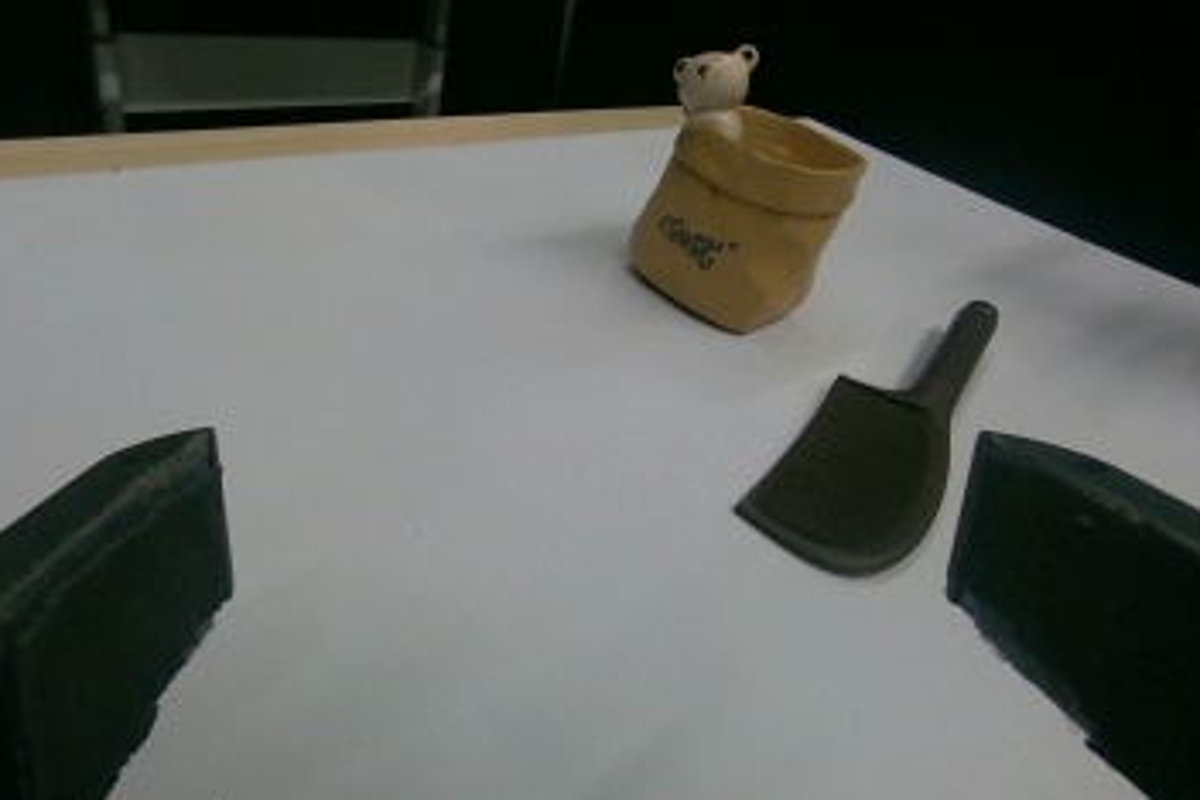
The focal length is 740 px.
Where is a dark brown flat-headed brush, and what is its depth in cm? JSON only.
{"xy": [842, 500], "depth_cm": 24.4}
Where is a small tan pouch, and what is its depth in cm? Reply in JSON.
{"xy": [750, 196], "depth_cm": 29.5}
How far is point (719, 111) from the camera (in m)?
0.304
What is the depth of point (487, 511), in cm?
21.9
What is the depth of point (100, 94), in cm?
138.7
